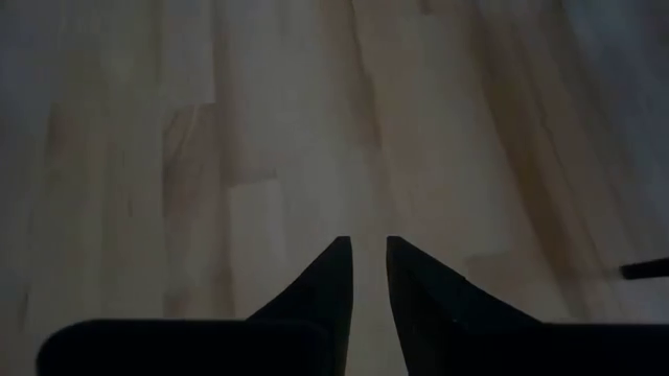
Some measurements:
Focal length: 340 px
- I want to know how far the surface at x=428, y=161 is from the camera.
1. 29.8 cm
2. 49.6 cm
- 1
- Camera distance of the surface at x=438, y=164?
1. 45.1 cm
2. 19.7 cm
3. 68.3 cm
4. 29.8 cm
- 4
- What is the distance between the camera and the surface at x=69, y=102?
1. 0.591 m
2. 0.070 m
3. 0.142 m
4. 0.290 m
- 4
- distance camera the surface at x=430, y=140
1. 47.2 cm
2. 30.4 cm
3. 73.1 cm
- 2
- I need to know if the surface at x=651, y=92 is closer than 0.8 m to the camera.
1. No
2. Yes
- 2
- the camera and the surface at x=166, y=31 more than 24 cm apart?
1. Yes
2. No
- 1
